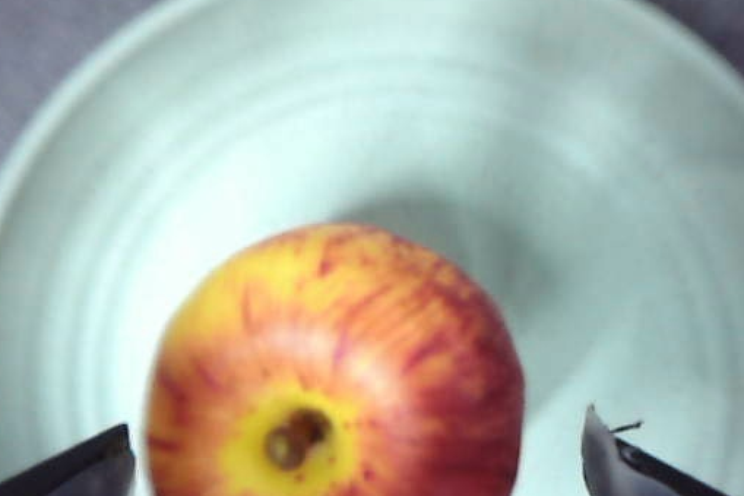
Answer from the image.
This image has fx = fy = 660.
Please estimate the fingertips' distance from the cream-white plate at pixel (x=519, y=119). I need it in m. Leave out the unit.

0.086

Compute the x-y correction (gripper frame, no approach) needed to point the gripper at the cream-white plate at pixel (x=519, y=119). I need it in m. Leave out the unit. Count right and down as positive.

(0.038, -0.059)

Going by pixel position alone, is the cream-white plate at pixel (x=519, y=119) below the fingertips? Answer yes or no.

no

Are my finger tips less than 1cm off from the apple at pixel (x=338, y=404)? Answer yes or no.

no

